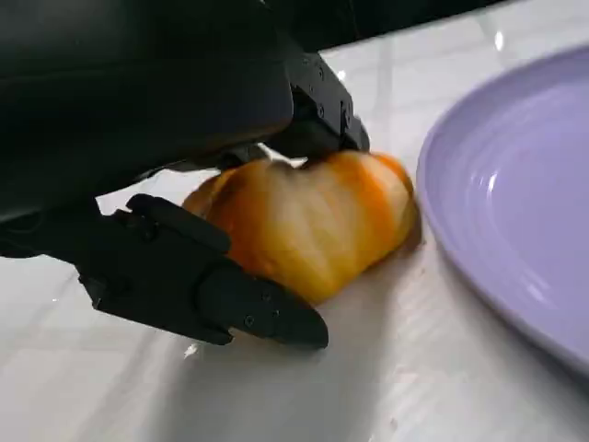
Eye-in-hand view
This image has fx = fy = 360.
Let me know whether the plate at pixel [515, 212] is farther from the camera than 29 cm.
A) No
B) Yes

A) No

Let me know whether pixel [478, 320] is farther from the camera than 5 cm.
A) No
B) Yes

B) Yes

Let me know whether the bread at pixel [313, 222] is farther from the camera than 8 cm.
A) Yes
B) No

A) Yes

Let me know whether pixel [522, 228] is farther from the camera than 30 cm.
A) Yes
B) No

B) No

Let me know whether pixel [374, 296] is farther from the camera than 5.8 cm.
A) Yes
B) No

A) Yes

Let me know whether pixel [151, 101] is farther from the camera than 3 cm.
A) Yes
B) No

A) Yes

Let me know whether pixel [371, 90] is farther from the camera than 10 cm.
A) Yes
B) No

A) Yes

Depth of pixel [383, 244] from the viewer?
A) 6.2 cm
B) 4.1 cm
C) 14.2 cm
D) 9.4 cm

C) 14.2 cm

